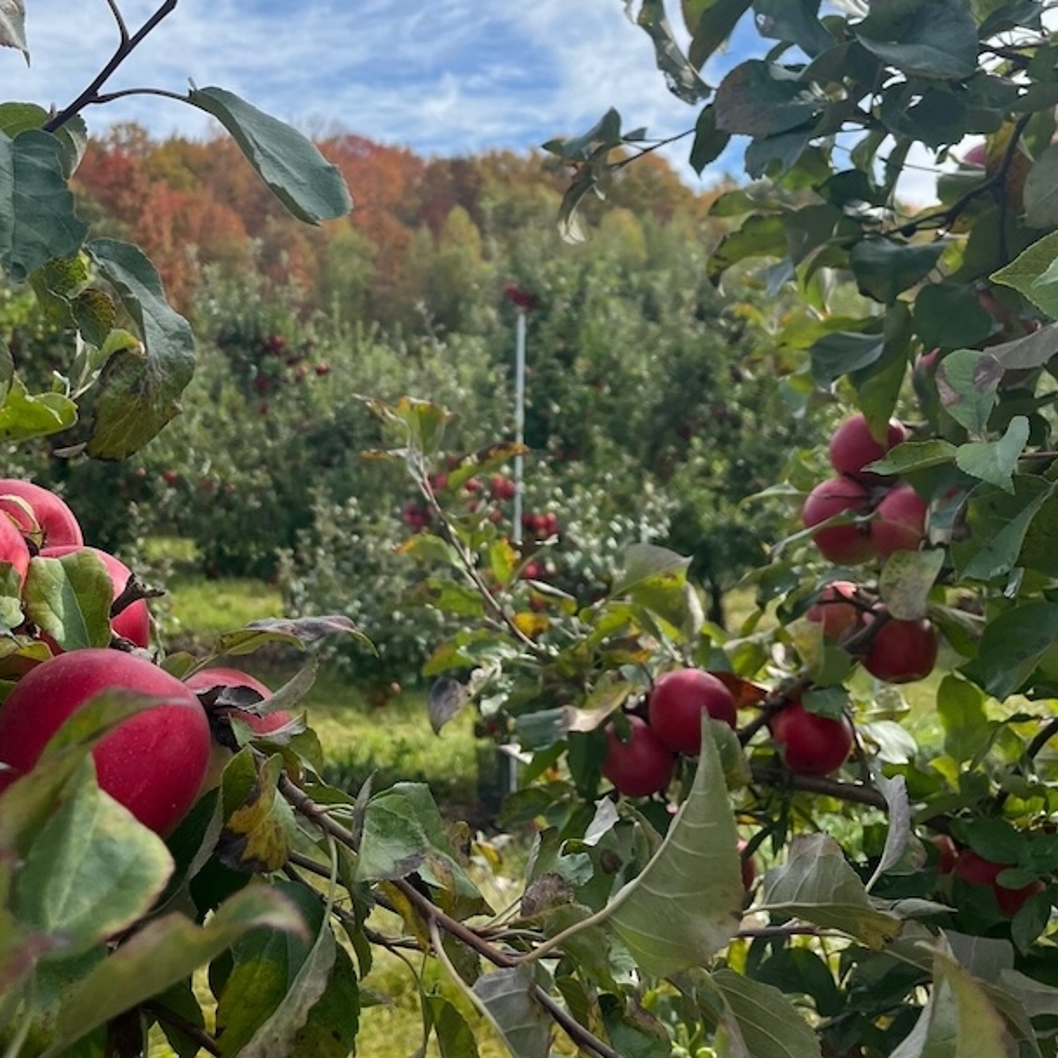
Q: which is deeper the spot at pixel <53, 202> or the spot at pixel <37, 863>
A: The spot at pixel <53, 202> is further away.
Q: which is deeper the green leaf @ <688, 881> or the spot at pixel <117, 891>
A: The green leaf @ <688, 881> is further away.
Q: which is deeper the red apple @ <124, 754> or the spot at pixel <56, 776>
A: The red apple @ <124, 754> is further away.
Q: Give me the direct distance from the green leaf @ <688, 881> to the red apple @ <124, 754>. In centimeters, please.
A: About 19.1 centimeters, straight-line.
